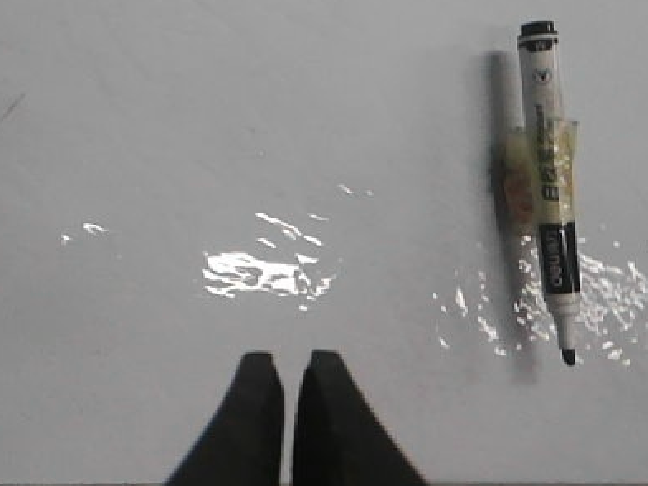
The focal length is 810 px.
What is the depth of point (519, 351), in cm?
34.0
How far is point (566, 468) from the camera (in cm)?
34.7
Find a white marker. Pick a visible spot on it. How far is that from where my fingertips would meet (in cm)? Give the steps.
Where the fingertips would meet: at (292, 412), depth ≈ 11.6 cm
White marker: at (549, 131), depth ≈ 31.1 cm
Forward = object depth − fingertip depth = 31.1 − 11.6 = 19.5 cm
Right of the fingertips ≈ 9.7 cm
Down from the fingertips ≈ -5.2 cm
Total distance = √(forward² + right² + down²) = √(19.5² + 9.7² + (-5.2)²) = 22.4 cm
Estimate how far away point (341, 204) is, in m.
0.31
